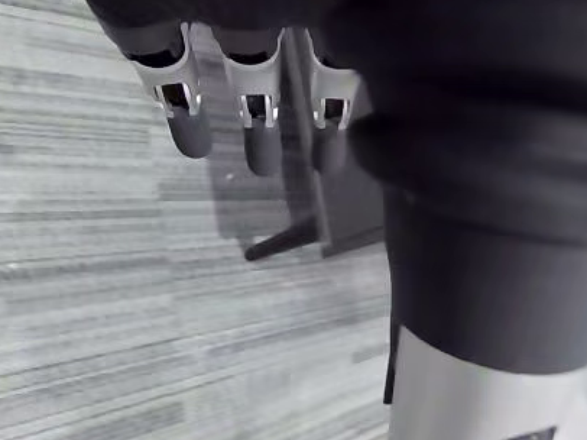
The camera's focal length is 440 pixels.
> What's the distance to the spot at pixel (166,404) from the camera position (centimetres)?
In this image, the depth of the spot at pixel (166,404) is roughly 66.2 cm.
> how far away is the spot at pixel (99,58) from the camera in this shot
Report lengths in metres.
The spot at pixel (99,58) has a depth from the camera of 0.723 m.
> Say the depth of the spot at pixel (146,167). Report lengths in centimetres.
The distance between the lens and the spot at pixel (146,167) is 73.5 cm.
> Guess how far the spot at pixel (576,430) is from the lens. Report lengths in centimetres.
Relative to the camera, the spot at pixel (576,430) sits at a depth of 73.6 cm.
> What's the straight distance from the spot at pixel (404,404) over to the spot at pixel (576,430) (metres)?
Between the spot at pixel (404,404) and the spot at pixel (576,430), the distance is 0.900 m.
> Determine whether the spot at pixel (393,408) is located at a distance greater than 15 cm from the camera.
no
